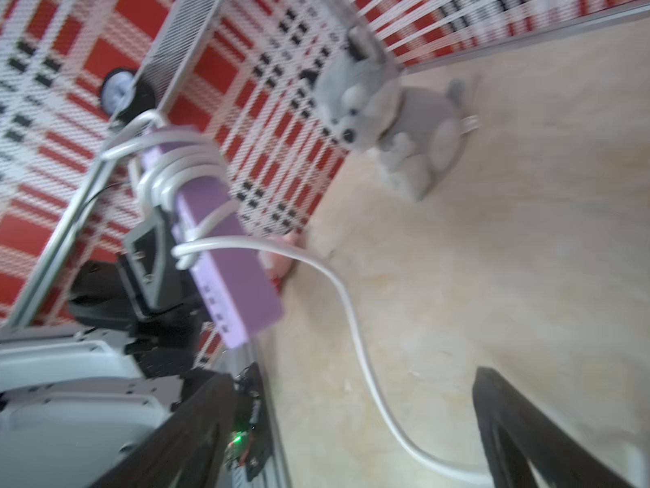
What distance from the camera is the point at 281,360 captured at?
1.851 ft

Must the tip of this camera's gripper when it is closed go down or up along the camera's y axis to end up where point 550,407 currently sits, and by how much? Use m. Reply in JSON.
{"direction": "down", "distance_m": 0.078}

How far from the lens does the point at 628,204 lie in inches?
8.67

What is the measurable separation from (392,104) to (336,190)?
0.356 metres

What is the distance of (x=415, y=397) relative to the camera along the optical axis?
30.9 cm

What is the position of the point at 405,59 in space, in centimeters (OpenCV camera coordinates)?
(21.0, -44.7, 68.4)

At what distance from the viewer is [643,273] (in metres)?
0.196

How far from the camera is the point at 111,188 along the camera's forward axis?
0.629 meters

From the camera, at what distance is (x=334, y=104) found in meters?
0.344

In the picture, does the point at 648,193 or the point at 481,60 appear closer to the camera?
the point at 648,193

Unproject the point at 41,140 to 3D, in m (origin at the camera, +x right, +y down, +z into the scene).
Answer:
(-0.529, -0.181, 0.567)

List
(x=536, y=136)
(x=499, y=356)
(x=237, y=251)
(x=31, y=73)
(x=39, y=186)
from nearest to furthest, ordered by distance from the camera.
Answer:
(x=237, y=251) → (x=499, y=356) → (x=536, y=136) → (x=31, y=73) → (x=39, y=186)

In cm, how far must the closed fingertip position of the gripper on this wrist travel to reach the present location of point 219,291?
12.5

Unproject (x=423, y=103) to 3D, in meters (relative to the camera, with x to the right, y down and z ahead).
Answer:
(0.142, -0.187, 0.375)

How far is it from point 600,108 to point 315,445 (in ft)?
1.748

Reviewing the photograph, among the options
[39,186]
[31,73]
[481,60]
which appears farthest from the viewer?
[39,186]

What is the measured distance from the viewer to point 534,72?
1.176ft

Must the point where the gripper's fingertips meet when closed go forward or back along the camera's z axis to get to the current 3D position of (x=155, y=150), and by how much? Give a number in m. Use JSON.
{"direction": "forward", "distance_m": 0.103}

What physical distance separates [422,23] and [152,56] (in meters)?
0.544

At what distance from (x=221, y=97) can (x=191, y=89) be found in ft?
0.189

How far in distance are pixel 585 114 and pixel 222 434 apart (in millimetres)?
427

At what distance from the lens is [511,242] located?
0.291 m

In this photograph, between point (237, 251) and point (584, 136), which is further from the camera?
point (584, 136)

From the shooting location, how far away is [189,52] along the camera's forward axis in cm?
57.0

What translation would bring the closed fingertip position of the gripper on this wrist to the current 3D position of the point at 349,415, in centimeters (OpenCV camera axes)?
(2.6, 16.9, 27.8)

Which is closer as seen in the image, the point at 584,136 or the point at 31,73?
the point at 584,136
